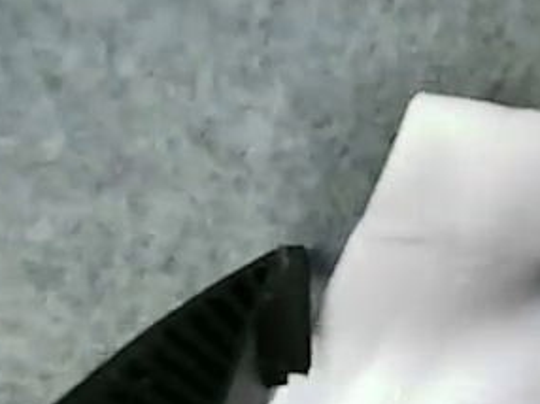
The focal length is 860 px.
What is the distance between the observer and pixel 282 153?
0.406ft

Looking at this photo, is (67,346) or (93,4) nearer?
(93,4)

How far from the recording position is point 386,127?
0.121 metres

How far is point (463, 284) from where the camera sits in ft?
0.419

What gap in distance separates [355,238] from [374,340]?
1.7cm

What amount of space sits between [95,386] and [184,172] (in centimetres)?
3.5

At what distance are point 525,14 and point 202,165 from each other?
50 mm

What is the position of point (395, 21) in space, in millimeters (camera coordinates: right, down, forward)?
(17, -24, 114)

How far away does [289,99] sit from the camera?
0.120 m

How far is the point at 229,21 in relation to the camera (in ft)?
0.379

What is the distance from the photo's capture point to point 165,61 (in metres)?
0.119

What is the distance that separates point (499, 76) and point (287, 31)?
30 millimetres

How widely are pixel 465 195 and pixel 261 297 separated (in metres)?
0.032

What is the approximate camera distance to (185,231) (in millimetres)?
130

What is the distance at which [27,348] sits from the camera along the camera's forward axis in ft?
0.459

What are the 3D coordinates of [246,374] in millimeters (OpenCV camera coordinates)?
(-3, 22, 111)

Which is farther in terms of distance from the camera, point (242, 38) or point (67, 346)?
point (67, 346)

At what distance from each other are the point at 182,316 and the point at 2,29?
0.149 ft

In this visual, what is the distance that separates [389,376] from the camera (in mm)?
135

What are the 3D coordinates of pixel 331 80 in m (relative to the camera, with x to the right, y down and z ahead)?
(0.008, -0.017, 0.118)
